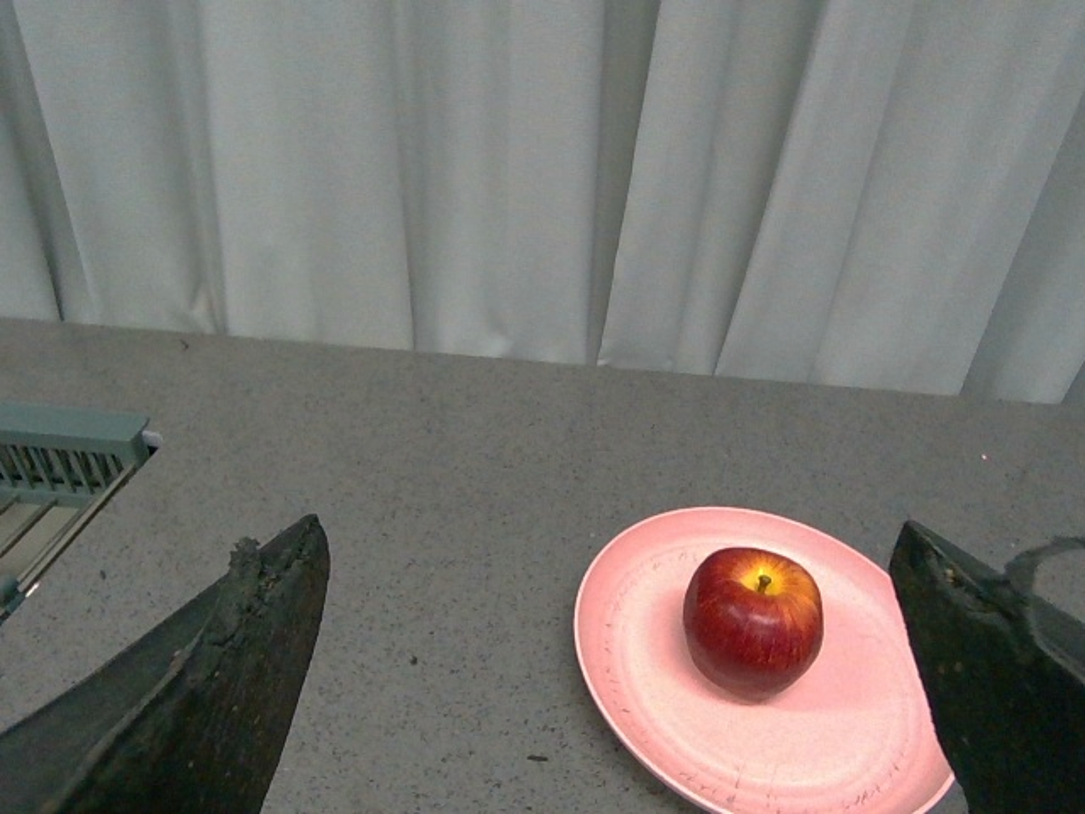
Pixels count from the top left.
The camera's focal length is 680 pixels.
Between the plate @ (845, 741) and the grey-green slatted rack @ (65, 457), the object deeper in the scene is the grey-green slatted rack.
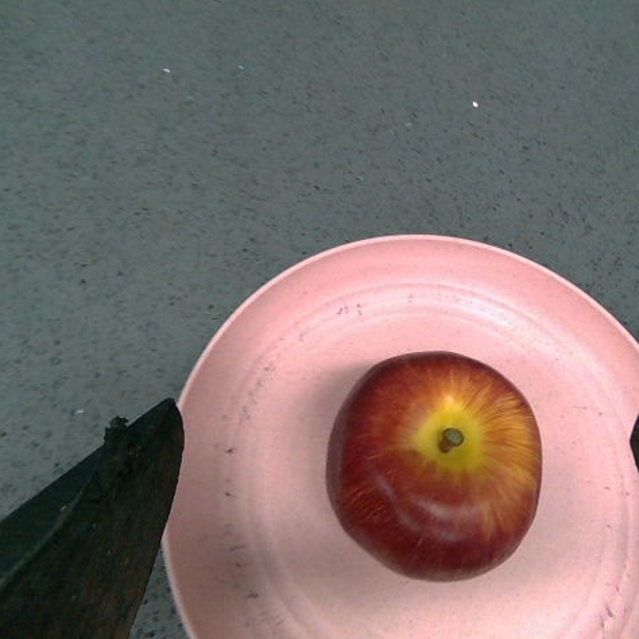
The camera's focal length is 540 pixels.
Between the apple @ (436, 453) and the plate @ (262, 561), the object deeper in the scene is the plate.
